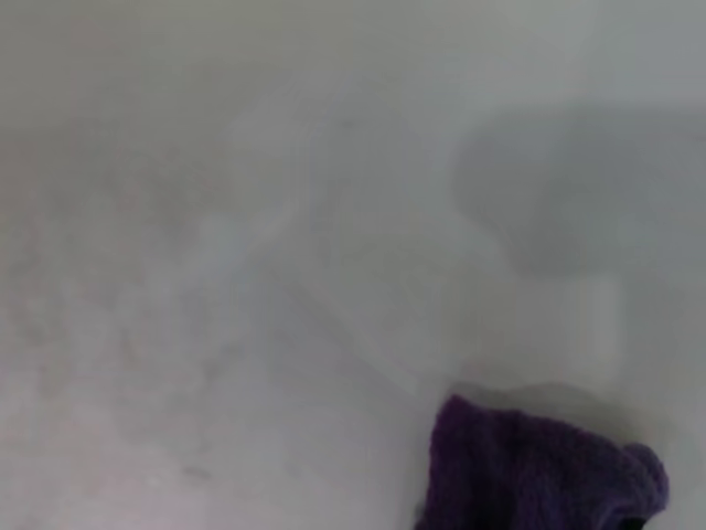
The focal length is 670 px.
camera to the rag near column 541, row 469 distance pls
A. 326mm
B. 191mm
B. 191mm
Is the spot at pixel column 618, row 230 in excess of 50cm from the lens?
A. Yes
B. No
B. No
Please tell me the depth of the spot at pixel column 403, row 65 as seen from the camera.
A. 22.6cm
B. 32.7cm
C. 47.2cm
A. 22.6cm
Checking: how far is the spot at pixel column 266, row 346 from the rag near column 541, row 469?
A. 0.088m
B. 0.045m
A. 0.088m
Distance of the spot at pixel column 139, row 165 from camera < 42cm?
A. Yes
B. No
A. Yes
